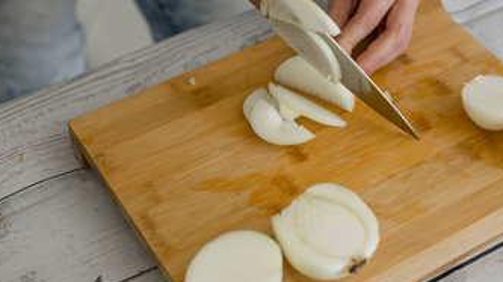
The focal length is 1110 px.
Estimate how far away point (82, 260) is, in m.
0.850
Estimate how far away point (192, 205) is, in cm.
84.5
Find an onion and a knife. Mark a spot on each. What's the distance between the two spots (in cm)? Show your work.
Onion: at (327, 232), depth: about 79.0 cm
Knife: at (346, 65), depth: about 87.5 cm
Offset across the image: about 12.4 cm
Depth offset = 87.5 - 79.0 = 8.5 cm
Straight-line distance = sqrt(offset across the image^2 + depth offset^2) = sqrt(12.4^2 + 8.5^2) = 15.0 cm
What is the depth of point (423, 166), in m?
0.863
